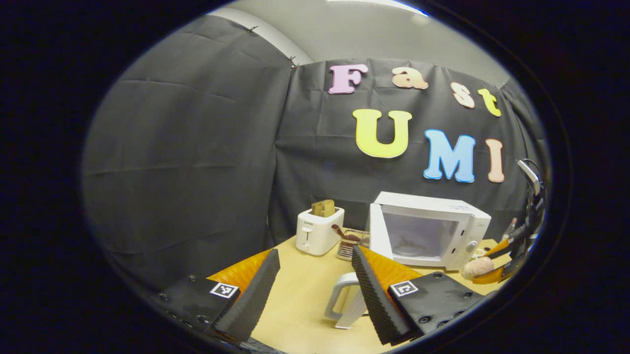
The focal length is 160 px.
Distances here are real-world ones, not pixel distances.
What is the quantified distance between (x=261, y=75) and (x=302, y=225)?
103.2 centimetres

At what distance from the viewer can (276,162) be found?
100.6cm

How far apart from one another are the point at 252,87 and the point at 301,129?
0.45 meters

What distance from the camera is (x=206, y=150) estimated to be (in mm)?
590

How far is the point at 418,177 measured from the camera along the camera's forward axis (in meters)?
0.76

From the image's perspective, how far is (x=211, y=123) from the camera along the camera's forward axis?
1.905ft

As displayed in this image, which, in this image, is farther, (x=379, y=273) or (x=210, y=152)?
(x=210, y=152)

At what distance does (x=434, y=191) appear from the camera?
72.4 centimetres

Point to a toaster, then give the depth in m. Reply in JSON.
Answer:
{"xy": [319, 230], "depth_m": 0.538}

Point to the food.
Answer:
(476, 267)

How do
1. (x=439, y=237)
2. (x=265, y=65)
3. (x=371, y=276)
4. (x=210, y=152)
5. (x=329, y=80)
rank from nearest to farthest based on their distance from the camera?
1. (x=371, y=276)
2. (x=439, y=237)
3. (x=210, y=152)
4. (x=265, y=65)
5. (x=329, y=80)

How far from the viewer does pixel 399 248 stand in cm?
47.8

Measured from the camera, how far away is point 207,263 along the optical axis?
57.5 centimetres

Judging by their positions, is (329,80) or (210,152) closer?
(210,152)

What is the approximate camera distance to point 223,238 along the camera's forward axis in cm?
68.7

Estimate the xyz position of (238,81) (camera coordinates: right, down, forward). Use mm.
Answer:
(-432, -634, 633)

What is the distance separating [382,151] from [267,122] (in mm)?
726

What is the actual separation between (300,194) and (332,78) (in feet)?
3.26

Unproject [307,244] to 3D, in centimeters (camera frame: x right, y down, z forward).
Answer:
(-2.9, 27.6, 55.4)
